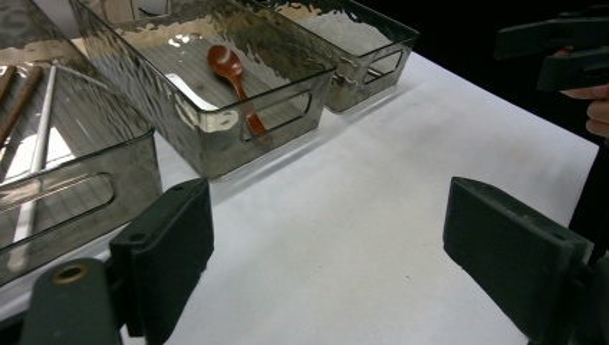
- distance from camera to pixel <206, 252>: 9.4cm.
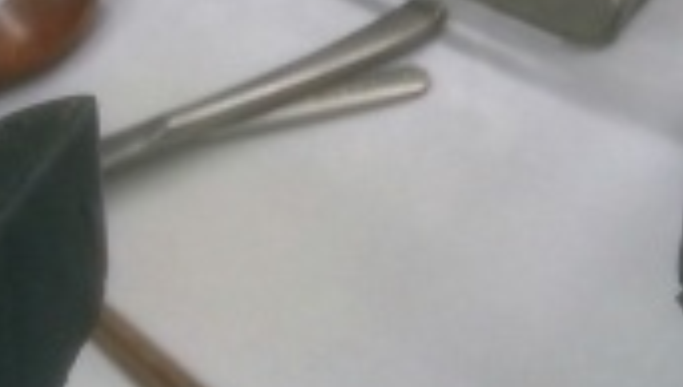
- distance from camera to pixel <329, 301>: 24.5cm.
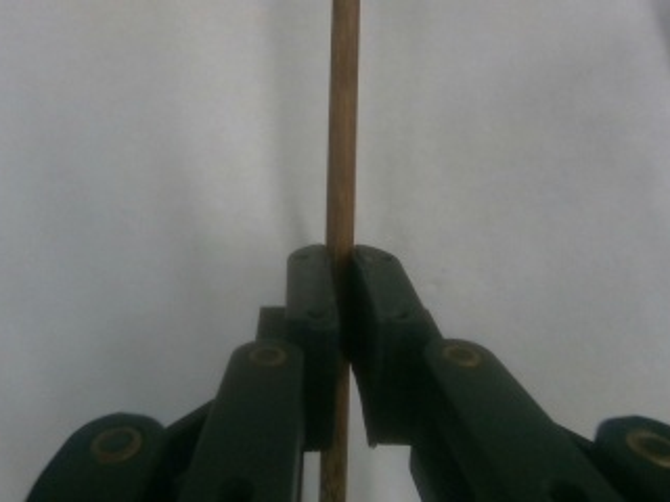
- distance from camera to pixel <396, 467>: 14.1cm.
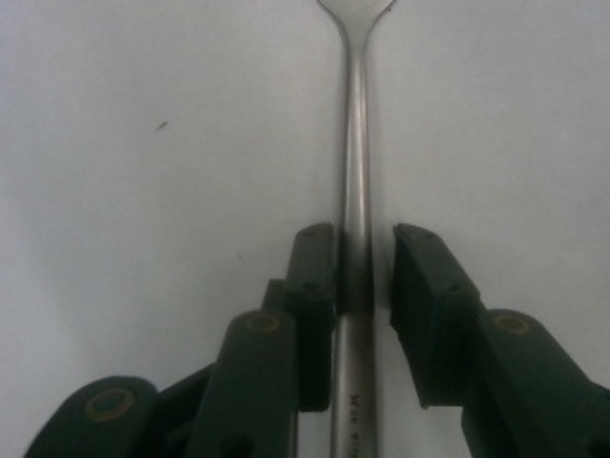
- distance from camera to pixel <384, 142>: 10.6cm.
